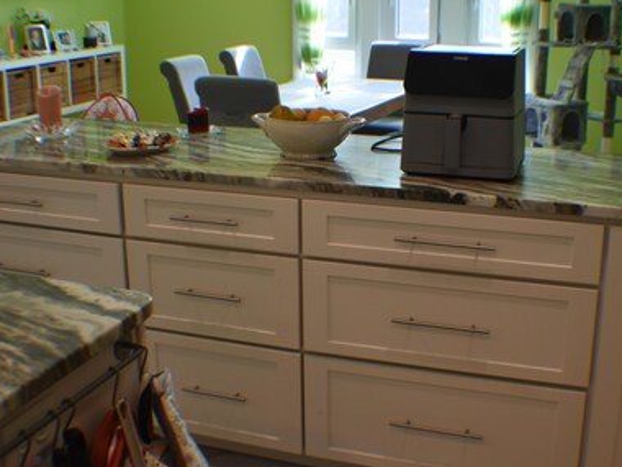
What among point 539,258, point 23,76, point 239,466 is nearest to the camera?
point 539,258

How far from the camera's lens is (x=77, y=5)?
687cm

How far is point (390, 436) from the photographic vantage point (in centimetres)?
237

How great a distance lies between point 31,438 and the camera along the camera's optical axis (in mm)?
1242

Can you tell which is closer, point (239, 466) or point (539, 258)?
point (539, 258)

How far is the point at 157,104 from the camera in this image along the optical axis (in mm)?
7530

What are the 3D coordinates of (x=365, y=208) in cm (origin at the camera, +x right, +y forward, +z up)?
(14, 221, 6)

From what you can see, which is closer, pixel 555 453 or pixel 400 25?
pixel 555 453

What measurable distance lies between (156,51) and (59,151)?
5045 mm

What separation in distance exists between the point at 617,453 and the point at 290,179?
3.56ft

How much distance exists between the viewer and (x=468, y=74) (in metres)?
2.18

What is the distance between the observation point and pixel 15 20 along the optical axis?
6.21 meters

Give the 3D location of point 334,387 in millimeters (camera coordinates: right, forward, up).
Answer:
(65, 2383, -420)

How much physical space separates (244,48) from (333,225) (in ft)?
12.6

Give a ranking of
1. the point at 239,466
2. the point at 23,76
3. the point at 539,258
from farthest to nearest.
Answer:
the point at 23,76 → the point at 239,466 → the point at 539,258

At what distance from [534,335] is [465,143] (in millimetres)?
515

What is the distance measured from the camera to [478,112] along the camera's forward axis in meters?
2.21

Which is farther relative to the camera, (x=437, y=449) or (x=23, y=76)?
(x=23, y=76)

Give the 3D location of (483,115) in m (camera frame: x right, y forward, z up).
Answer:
(0.44, 2.21, 0.30)

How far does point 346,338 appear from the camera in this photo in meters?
2.33

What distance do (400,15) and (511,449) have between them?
203 inches

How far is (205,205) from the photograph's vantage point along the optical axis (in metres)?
2.37

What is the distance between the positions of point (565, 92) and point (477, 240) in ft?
7.90
